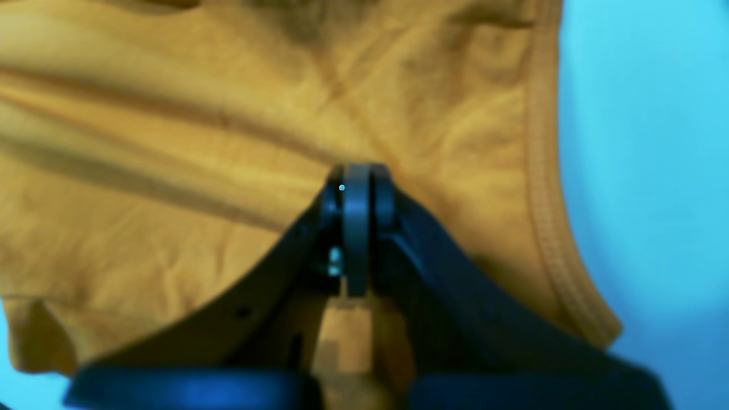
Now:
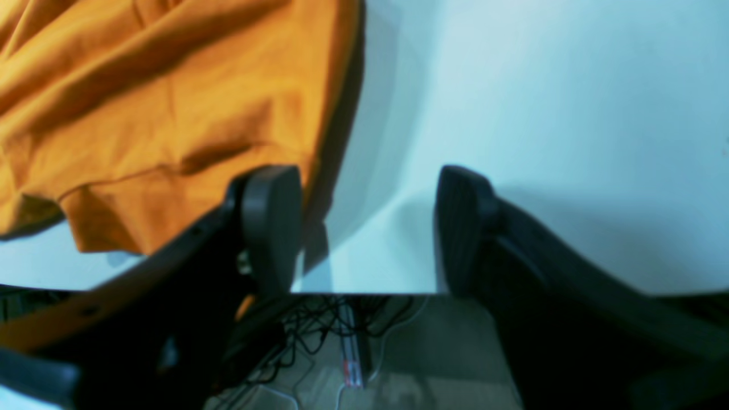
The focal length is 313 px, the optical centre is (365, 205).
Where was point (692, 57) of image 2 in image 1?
out of view
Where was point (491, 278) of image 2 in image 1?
on the gripper
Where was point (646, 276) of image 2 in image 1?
out of view
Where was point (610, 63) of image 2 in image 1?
out of view
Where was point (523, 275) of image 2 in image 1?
on the gripper
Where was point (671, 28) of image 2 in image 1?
out of view
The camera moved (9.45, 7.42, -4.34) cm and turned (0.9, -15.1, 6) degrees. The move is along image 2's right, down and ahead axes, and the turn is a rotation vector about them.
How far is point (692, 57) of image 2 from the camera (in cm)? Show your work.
Same point in image 1: out of view, so can't triangulate
Estimated depth ≈ 11.1 cm
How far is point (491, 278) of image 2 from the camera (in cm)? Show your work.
Same point in image 1: it moves with the camera, so can't triangulate
Estimated depth ≈ 8.2 cm
